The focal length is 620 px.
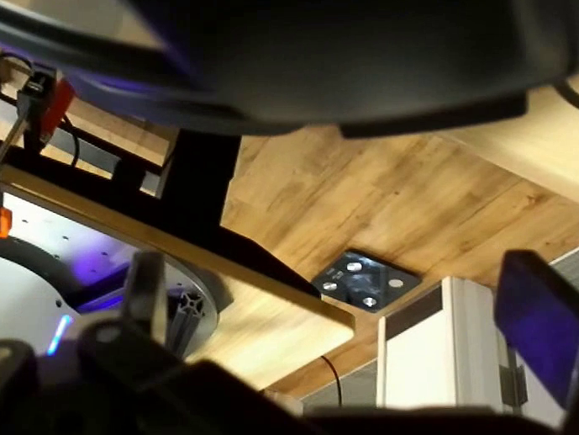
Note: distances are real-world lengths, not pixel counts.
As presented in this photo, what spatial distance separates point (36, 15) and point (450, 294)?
1.997 metres

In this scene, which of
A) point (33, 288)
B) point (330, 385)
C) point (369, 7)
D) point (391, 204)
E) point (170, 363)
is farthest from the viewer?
point (330, 385)

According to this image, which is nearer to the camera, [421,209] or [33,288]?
[33,288]

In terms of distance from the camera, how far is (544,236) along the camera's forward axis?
1825mm

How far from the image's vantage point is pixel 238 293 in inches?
24.54

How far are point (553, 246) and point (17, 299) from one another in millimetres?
1644

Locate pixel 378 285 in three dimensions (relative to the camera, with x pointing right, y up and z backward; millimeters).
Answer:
(293, -229, -2117)

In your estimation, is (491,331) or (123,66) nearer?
(123,66)

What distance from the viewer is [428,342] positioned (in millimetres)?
2033

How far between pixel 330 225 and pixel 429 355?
1.723 ft

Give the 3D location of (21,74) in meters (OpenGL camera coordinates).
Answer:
(-0.672, 0.360, -1.483)

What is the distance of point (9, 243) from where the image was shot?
1.867ft

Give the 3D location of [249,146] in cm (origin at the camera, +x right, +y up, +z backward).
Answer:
(-11.1, 19.1, -165.9)

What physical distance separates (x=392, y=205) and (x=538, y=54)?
172.0cm

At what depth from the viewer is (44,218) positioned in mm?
546

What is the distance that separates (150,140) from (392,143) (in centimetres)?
63.8

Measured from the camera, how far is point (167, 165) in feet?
2.342

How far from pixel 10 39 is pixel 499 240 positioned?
1.873 metres

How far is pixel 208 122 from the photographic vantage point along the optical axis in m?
0.177

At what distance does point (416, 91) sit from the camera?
90 mm

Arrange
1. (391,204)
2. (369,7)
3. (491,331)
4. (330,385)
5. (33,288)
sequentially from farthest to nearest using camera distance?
(330,385) → (491,331) → (391,204) → (33,288) → (369,7)

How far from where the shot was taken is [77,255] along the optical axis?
58.5 centimetres

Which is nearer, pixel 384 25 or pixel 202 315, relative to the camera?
pixel 384 25
